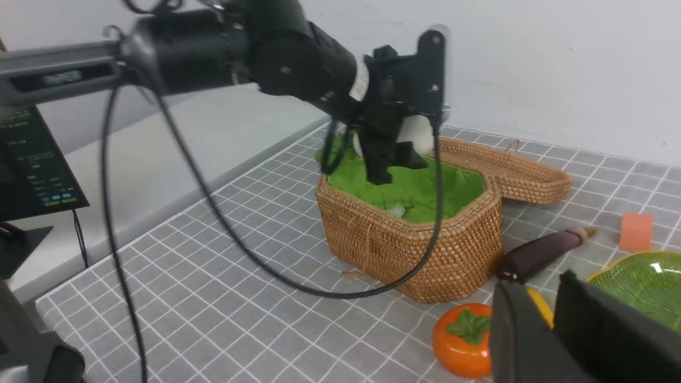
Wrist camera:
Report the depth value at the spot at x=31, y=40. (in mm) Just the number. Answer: 1215
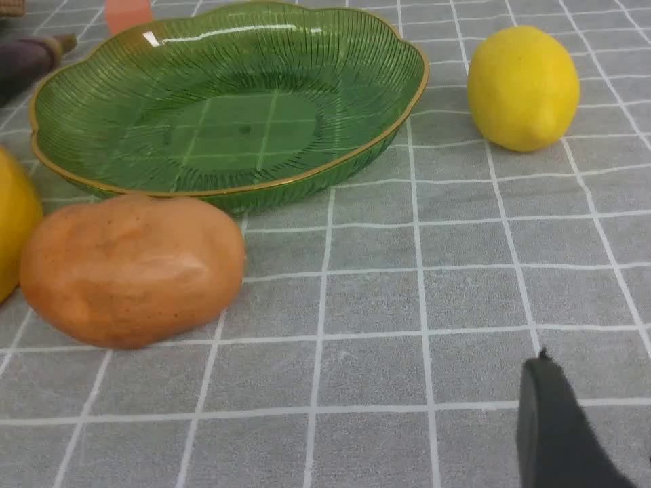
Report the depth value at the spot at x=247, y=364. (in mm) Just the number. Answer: 276
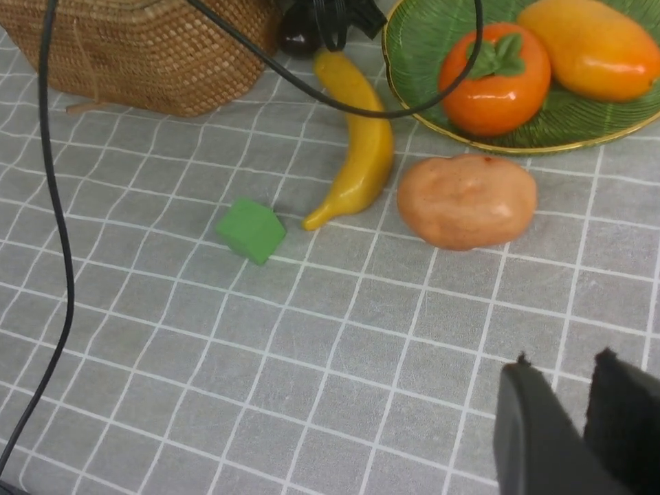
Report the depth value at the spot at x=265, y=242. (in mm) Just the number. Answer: 486
